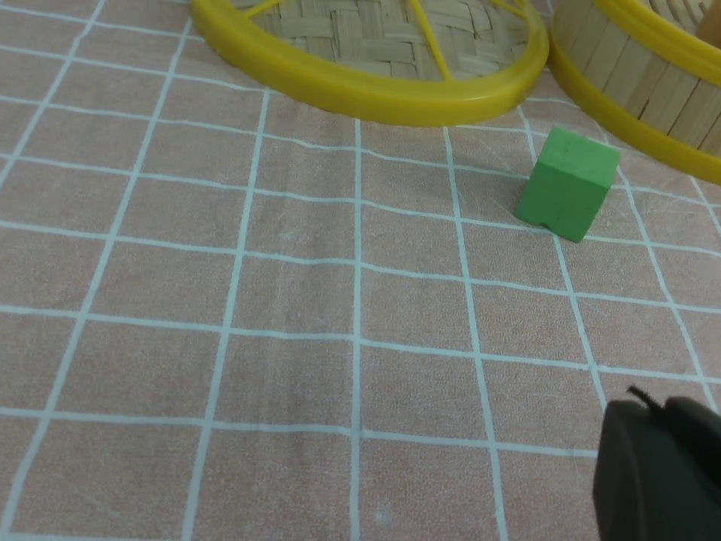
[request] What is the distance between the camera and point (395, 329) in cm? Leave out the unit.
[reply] 26.7
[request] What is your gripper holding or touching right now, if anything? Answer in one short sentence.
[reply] My gripper doesn't appear to be holding or touching any object.
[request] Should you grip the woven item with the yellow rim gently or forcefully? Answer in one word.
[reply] Gently
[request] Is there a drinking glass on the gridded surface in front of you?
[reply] No, there isn't.
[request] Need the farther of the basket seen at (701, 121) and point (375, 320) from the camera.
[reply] basket seen at (701, 121)
